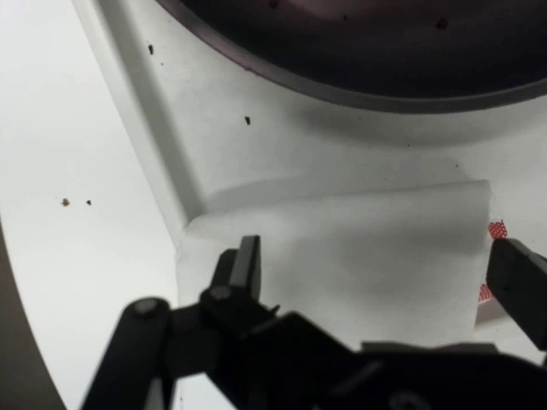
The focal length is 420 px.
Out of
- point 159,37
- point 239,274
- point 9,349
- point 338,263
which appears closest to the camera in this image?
point 239,274

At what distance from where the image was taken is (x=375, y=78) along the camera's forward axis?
7.78 inches

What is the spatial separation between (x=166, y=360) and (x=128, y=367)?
14 millimetres

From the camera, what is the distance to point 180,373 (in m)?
0.113

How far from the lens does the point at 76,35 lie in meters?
0.238

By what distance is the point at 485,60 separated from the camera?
0.678 feet

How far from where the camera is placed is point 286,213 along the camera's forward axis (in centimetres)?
20.3

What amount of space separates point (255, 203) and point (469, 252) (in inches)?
4.69

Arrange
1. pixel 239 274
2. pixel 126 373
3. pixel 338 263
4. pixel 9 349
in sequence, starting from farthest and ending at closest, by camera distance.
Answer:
pixel 9 349
pixel 338 263
pixel 239 274
pixel 126 373

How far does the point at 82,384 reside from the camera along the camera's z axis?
0.938ft

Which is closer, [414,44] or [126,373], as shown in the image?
[126,373]

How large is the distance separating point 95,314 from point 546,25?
305 millimetres

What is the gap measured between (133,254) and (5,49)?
13.6cm

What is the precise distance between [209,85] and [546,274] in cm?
18.5

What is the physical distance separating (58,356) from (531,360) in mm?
300

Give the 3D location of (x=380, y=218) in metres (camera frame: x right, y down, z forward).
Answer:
(0.050, 0.006, 0.191)

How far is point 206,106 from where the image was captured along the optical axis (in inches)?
9.39

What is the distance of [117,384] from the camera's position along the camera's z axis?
0.083m

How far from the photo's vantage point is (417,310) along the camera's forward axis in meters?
0.192

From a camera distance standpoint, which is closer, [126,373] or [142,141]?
[126,373]

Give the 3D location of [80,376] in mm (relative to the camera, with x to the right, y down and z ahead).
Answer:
(-128, 114, 285)

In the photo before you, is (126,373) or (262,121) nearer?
(126,373)

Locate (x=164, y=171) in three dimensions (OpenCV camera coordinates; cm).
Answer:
(-5.8, -1.8, 22.7)
